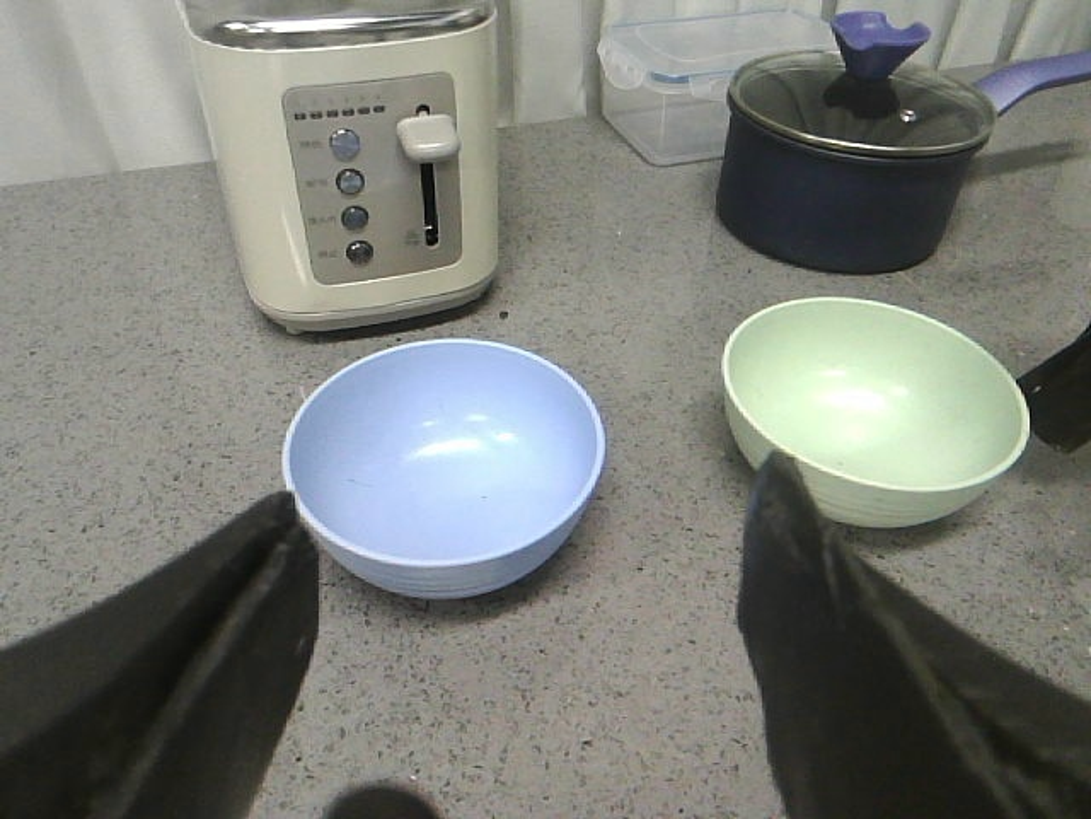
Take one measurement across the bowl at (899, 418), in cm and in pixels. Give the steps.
Real size: about 13.2 cm
Opposite edges: (742, 323), (986, 486)
Size in the image = sqrt((986 - 742)^2 + (486 - 323)^2) = 293 px
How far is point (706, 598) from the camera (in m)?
0.360
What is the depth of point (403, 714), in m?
0.317
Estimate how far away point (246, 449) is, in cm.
42.1
